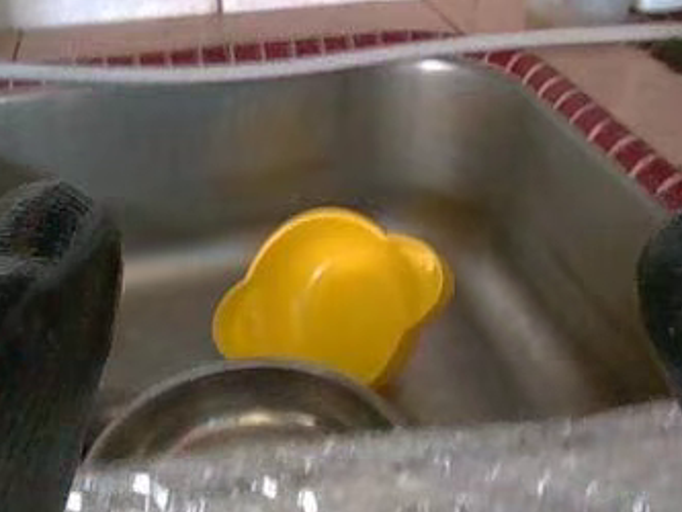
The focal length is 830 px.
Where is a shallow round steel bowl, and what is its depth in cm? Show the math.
Location: (214, 406)
Opposite edges: (113, 420), (365, 388)
Size in the image = sqrt((365 - 113)**2 + (420 - 388)**2) = 254 px
True size ~ 12.8 cm
Distance = focal length * true size / size in the image = 830 * 12.8 / 254 = 41.8 cm
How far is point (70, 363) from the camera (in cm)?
8.4
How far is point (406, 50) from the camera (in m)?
0.52
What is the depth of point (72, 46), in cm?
52.2
